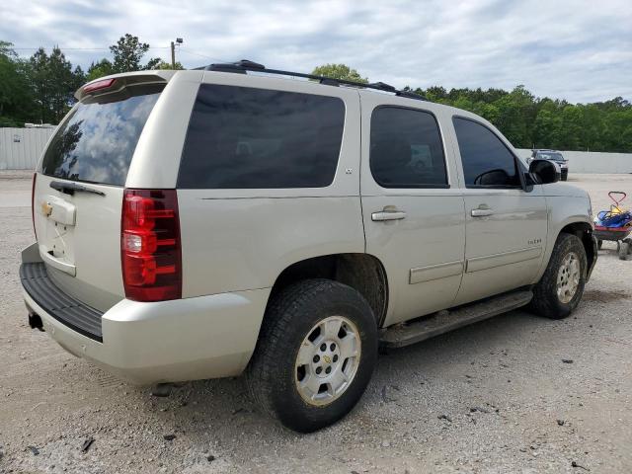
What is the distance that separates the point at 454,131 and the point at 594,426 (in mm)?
2170

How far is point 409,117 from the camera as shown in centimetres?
353

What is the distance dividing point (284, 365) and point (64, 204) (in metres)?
1.49

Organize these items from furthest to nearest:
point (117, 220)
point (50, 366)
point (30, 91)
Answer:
1. point (30, 91)
2. point (50, 366)
3. point (117, 220)

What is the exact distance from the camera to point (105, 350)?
7.66ft

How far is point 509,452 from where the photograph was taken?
107 inches

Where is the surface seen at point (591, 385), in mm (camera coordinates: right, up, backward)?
(1926, -1041, -3535)

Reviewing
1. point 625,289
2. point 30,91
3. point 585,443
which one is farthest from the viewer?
point 30,91

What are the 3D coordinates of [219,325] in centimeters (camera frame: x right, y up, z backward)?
(-46, -43, -243)

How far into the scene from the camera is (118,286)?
92.5 inches

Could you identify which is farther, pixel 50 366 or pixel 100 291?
pixel 50 366

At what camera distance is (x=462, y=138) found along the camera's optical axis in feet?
12.7

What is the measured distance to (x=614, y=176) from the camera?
41.9 metres

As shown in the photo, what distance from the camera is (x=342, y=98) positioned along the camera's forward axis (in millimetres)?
3092

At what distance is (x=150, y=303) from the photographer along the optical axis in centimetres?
227

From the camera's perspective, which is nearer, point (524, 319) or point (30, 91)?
point (524, 319)

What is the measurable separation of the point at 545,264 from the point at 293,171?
2974 mm

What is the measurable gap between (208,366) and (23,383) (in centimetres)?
171

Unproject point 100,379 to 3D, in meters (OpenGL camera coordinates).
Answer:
(-1.49, -0.99, -3.48)

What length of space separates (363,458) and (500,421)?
37.2 inches

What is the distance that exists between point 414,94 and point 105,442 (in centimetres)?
312

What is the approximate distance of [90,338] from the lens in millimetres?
2414

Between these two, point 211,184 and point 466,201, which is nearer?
point 211,184
